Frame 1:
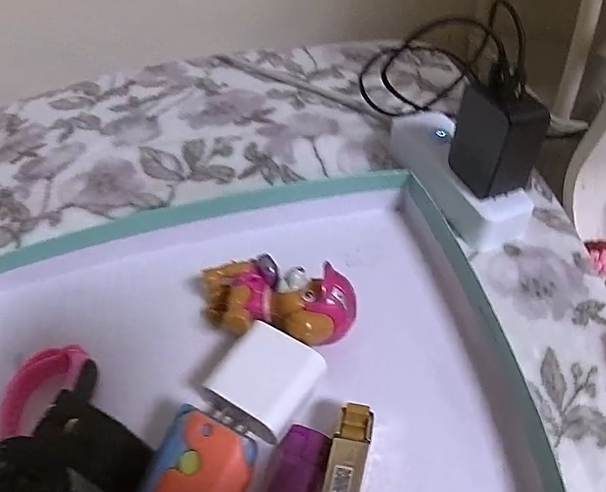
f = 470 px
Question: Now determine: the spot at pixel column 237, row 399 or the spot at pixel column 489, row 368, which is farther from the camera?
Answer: spot at pixel column 489, row 368

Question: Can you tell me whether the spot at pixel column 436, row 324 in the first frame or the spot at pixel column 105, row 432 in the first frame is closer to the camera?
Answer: spot at pixel column 105, row 432 in the first frame

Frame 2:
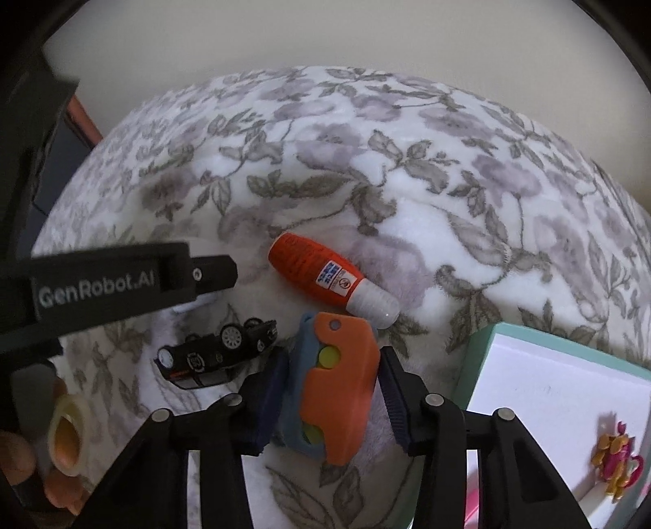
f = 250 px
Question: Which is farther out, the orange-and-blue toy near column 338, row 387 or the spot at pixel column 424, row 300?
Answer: spot at pixel column 424, row 300

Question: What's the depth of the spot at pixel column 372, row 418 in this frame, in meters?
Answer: 0.114

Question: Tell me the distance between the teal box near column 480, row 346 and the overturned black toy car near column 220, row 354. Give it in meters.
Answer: 0.120

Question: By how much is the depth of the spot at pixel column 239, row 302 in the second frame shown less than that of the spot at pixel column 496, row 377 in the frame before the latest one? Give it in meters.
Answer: 0.070

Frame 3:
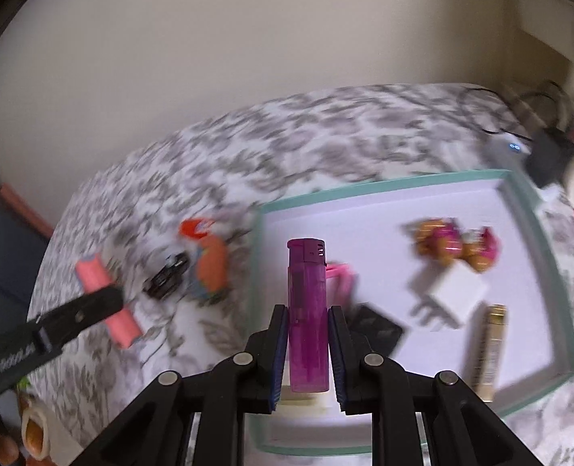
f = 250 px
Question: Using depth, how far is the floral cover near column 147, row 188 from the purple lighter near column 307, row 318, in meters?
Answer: 0.440

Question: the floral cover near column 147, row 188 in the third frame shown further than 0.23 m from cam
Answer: yes

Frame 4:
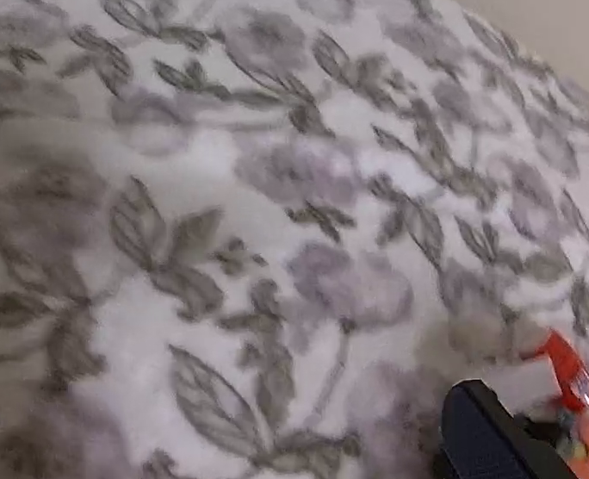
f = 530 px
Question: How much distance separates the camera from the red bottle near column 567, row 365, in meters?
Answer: 0.256

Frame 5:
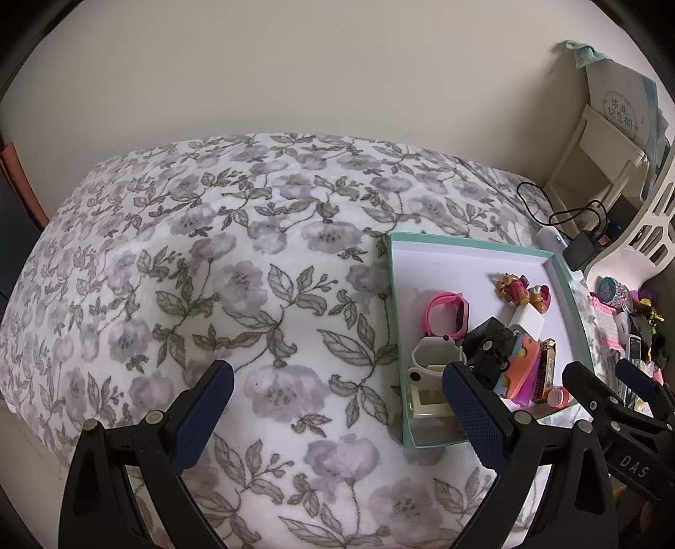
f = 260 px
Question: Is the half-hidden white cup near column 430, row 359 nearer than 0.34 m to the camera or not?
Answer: yes

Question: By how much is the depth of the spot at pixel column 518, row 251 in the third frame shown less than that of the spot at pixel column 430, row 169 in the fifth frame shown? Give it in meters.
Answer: 0.259

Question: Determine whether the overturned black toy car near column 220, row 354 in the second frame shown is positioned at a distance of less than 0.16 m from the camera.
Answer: yes

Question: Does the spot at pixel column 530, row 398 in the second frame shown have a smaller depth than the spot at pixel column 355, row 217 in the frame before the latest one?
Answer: yes

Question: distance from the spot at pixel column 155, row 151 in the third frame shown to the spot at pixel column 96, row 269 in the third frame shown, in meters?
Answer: 0.474

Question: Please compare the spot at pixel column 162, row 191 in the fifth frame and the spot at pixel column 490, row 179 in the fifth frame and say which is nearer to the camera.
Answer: spot at pixel column 162, row 191 in the fifth frame

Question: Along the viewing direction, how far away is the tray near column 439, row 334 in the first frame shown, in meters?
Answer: 0.244

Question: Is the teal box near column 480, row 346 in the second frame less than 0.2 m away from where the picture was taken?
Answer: yes

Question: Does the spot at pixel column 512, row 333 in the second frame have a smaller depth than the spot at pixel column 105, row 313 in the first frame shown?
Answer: yes

